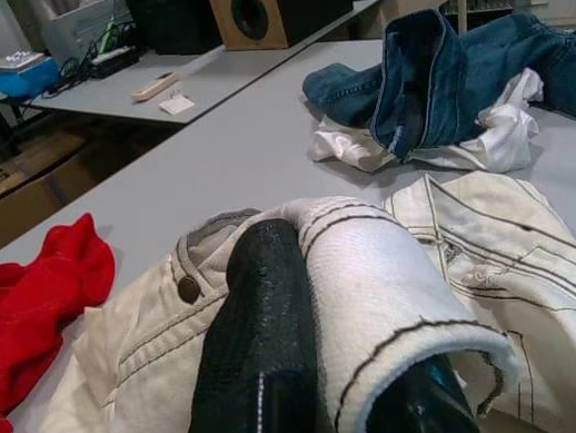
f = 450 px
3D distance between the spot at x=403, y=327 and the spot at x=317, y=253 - 0.023 metres
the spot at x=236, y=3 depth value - 1.050 metres
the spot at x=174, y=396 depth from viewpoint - 0.110 metres
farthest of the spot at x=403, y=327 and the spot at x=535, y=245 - The spot at x=535, y=245
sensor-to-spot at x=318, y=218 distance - 0.087 metres
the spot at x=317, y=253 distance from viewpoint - 0.079 metres
